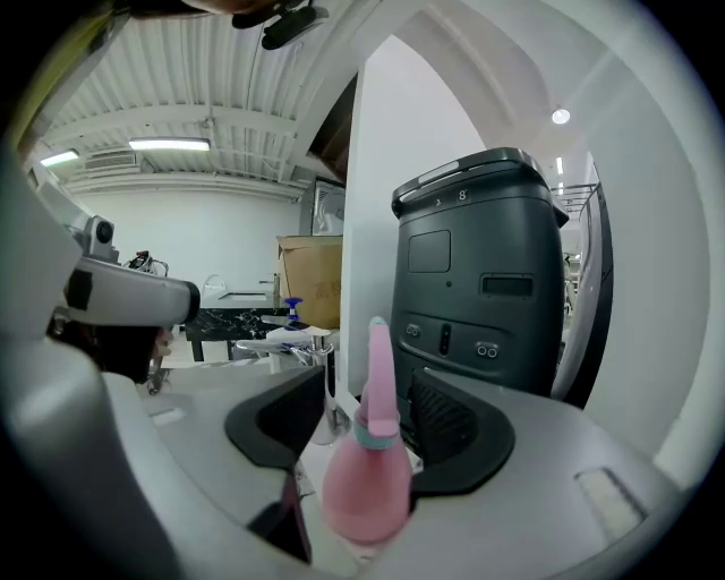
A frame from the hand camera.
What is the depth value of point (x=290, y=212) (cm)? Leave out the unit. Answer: 304.7
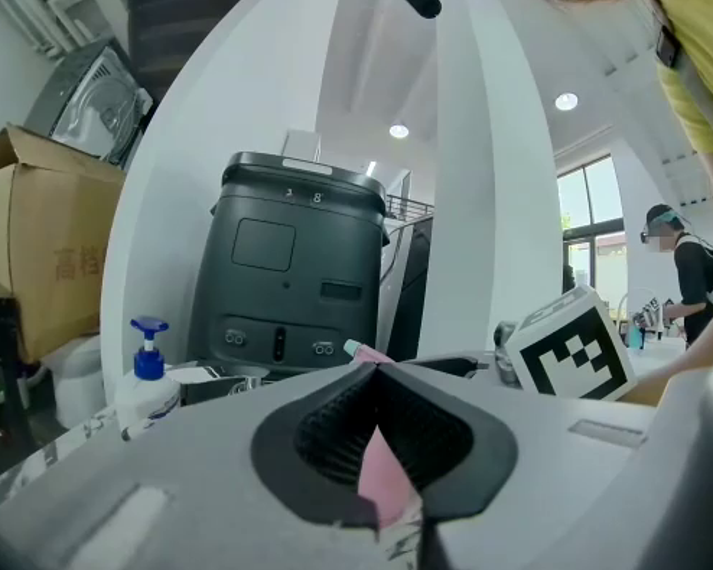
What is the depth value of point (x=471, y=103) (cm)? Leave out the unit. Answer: 36.8
